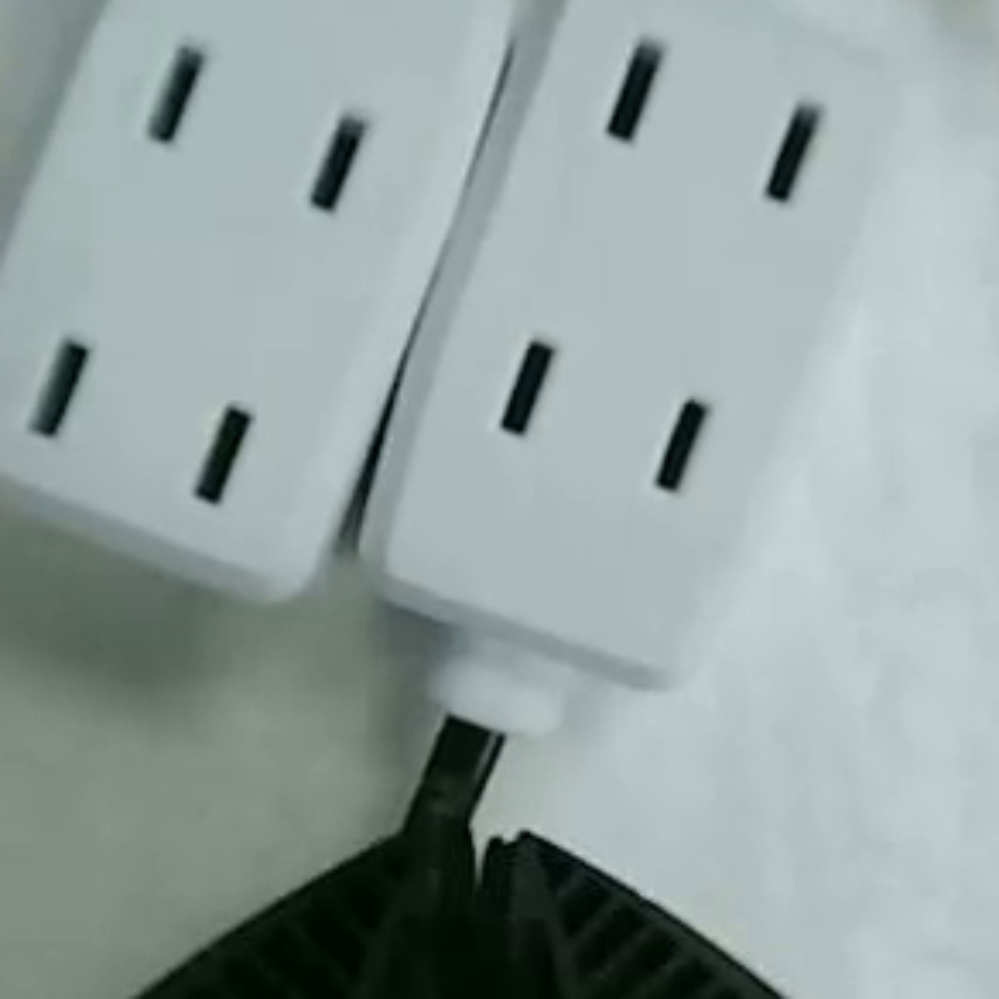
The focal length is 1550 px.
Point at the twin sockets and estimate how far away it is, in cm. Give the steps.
Pixel: (617, 302)
Edges: (516, 637), (738, 8)
Size in pixels = √((738 - 516)² + (637 - 8)²) = 667 px
Physical size ≈ 4.7 cm
Depth = focal length · physical size / size in pixels = 1550 · 4.7 / 667 = 10.9 cm
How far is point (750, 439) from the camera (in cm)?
11.2
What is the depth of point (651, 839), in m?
0.139
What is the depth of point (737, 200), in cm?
11.1
